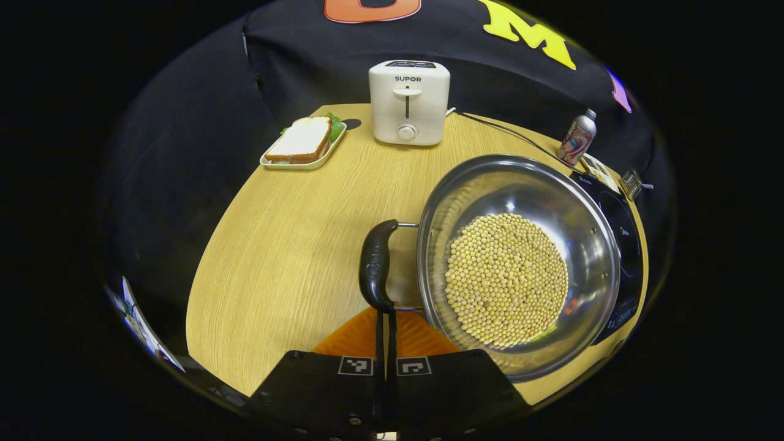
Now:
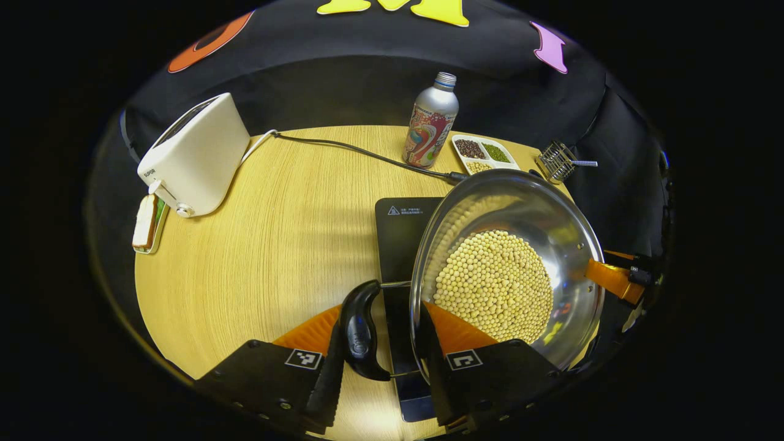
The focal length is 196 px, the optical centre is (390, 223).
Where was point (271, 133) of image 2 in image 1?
[453, 110]
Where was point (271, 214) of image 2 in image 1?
hidden
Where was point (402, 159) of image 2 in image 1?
[557, 156]
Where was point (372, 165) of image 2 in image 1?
[544, 154]
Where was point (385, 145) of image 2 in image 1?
[543, 144]
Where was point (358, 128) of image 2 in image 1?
[521, 127]
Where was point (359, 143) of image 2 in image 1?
[529, 138]
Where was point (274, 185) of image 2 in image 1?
[485, 146]
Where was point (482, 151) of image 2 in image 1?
[594, 164]
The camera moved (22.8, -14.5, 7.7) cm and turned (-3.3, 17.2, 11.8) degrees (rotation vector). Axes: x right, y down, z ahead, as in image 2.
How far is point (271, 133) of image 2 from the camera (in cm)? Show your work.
In image 1: (453, 110)
Lens distortion: too large to triangulate
Depth by eye: about 32.9 cm
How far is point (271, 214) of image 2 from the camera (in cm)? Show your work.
In image 1: hidden, so can't triangulate
Depth by eye: about 24.4 cm
